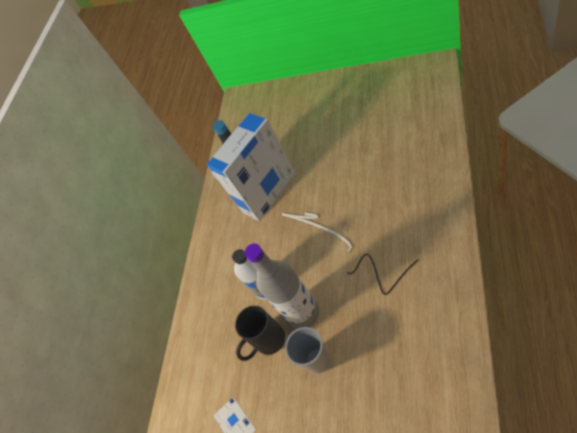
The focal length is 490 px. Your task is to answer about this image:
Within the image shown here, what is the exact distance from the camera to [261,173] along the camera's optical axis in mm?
1190

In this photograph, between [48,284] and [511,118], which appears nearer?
[48,284]

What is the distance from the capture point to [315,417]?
0.960 m

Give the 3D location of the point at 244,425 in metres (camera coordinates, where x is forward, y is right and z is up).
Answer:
(0.997, -0.089, -0.424)

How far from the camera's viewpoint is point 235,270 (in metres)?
1.046

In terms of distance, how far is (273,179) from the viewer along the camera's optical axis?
4.052 feet

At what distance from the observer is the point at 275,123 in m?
1.423

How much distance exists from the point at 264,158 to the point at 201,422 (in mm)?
602

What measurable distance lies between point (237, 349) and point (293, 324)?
0.433 ft

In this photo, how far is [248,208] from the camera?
1.218 meters

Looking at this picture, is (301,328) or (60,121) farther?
(60,121)

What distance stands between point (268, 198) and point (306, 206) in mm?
99

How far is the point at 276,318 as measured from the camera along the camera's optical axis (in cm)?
109.8

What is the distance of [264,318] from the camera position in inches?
42.00

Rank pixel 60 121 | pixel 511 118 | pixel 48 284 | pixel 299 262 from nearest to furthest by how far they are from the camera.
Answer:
pixel 299 262
pixel 48 284
pixel 60 121
pixel 511 118

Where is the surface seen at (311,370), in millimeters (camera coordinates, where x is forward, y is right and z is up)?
(964, 45, -303)

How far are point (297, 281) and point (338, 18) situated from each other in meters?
0.763
